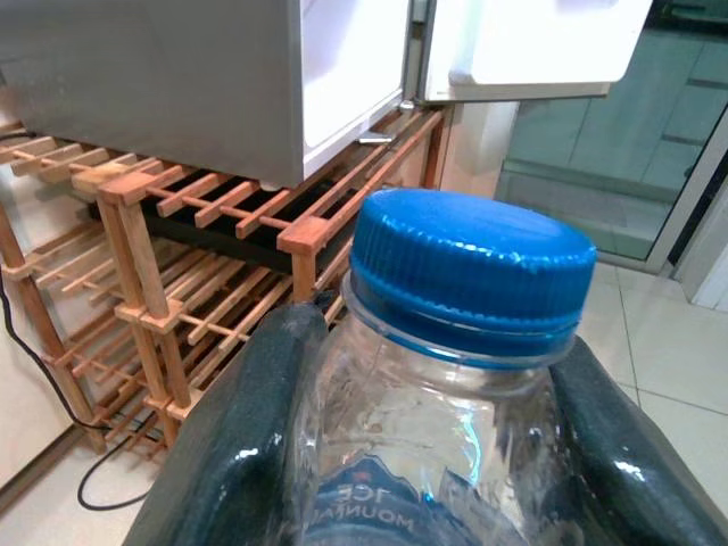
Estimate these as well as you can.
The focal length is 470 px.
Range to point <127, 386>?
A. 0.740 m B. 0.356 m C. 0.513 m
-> A.
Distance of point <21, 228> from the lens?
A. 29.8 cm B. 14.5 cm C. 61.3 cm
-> C.
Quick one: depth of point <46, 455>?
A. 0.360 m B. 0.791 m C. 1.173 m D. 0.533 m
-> B.
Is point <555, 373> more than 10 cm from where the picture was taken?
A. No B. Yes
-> A.
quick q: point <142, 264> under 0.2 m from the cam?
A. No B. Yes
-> A.
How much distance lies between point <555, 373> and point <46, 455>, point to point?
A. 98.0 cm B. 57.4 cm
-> A.
